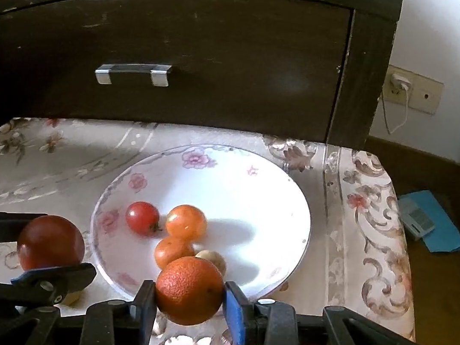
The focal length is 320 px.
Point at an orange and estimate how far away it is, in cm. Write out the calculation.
Pixel: (189, 287)
Endpoints: (190, 256), (190, 325)
Size in the image = 325 - 256 = 69 px
Real size ~ 3.2 cm
Depth = focal length * real size / size in the image = 320 * 3.2 / 69 = 14.8 cm
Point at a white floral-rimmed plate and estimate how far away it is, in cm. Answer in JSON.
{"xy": [256, 210], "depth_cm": 28.9}
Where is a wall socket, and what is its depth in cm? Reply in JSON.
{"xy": [427, 90], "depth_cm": 55.6}
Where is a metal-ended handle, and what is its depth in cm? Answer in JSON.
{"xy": [158, 73], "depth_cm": 32.1}
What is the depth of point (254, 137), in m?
0.356
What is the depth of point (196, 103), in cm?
35.4
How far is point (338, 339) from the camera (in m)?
0.068
